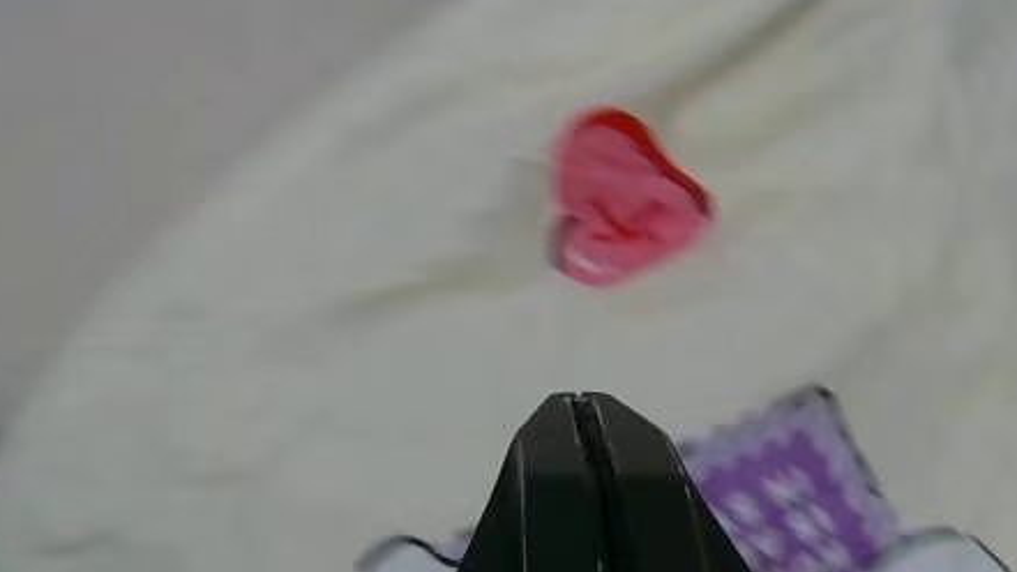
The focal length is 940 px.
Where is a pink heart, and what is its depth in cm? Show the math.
Pixel: (623, 194)
Edges: (555, 146), (663, 262)
Apparent size = sqrt((663 - 555)**2 + (262 - 146)**2) = 158 px
Real size ~ 6.2 cm
Distance from the camera = focal length * real size / apparent size = 940 * 6.2 / 158 = 36.9 cm
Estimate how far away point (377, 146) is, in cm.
36.5
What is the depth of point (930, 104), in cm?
38.2
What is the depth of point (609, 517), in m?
0.081
